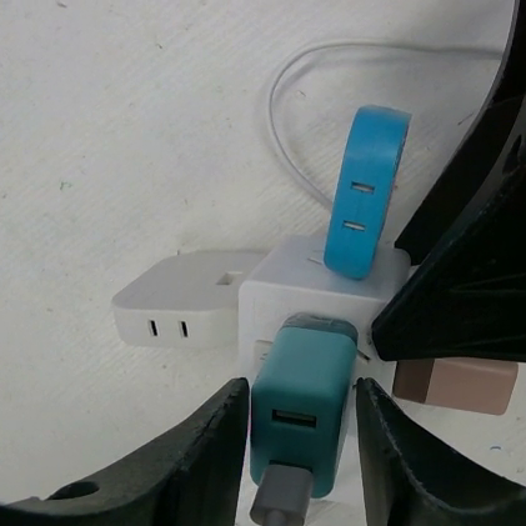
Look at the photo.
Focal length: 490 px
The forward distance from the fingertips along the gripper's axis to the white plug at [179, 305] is 4 cm.
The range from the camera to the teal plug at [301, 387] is 13 cm.
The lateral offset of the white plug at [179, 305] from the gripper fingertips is 5 cm left.
